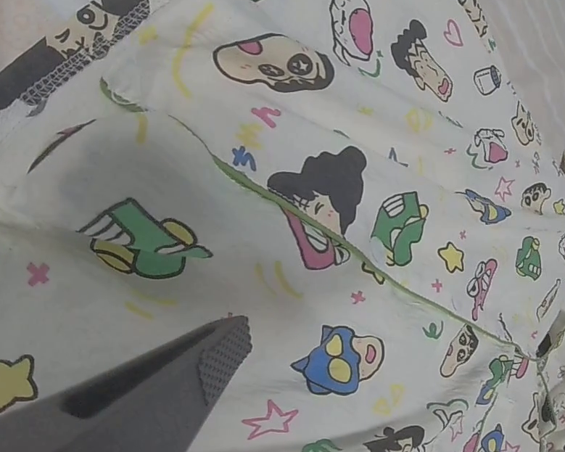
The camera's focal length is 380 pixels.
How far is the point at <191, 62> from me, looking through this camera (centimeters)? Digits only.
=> 14.1
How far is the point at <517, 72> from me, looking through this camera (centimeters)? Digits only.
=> 31.0
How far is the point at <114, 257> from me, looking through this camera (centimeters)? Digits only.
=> 13.2
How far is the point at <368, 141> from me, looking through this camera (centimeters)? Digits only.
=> 18.8
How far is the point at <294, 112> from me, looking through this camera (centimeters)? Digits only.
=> 16.5
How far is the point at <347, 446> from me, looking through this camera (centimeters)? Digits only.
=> 18.9
